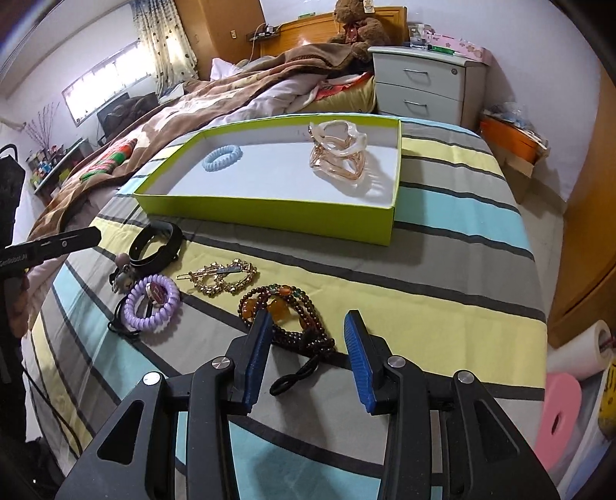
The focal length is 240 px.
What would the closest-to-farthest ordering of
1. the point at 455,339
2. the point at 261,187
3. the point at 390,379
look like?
the point at 390,379, the point at 455,339, the point at 261,187

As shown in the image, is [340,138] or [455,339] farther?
[340,138]

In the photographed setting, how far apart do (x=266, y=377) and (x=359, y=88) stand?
3.408 feet

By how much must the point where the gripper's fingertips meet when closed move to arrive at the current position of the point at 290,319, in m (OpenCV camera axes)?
(-0.010, -0.001, 0.003)

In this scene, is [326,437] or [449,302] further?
[449,302]

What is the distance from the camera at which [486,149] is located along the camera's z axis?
206mm

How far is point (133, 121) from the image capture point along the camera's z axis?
4.982ft

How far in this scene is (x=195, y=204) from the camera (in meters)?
0.183

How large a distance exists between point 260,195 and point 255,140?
0.403ft

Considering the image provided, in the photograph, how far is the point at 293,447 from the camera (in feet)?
0.291

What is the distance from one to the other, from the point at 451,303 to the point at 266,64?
1434mm

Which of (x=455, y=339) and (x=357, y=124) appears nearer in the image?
(x=455, y=339)

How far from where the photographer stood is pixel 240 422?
3.92 inches

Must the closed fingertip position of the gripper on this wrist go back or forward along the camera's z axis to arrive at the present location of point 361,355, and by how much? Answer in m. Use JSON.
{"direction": "back", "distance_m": 0.046}

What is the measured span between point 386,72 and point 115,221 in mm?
985

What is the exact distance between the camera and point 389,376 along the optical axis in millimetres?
72

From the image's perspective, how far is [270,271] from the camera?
15.5 centimetres

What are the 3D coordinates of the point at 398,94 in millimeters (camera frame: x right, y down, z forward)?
(363, -646, 718)

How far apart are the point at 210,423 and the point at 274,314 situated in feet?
0.277

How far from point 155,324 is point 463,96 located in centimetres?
96.6

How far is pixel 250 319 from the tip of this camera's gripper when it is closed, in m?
0.035

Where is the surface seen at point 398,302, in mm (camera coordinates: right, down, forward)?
(52, 25, 126)

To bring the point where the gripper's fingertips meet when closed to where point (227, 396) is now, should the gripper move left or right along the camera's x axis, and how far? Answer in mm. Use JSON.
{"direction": "left", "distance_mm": 27}

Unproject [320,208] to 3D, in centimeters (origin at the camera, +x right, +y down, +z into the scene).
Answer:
(0.8, -3.0, 14.1)

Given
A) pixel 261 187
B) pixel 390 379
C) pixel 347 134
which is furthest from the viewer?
pixel 261 187

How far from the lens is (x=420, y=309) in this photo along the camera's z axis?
0.393 ft

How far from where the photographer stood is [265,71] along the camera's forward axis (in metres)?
0.856
